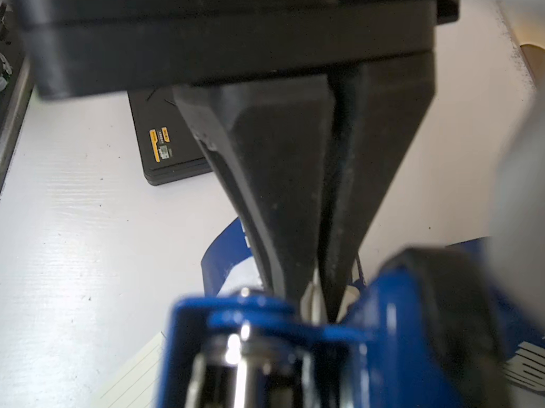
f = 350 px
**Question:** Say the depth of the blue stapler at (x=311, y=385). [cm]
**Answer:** About 5 centimeters.

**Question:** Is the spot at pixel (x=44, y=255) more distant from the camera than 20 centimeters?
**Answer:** Yes

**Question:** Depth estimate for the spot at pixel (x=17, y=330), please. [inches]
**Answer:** Depth: 13 inches.

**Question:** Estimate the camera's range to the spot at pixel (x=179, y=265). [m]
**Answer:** About 0.36 meters.

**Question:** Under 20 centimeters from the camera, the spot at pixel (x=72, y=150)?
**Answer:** No

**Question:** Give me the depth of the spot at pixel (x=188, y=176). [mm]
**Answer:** The depth is 389 millimeters.

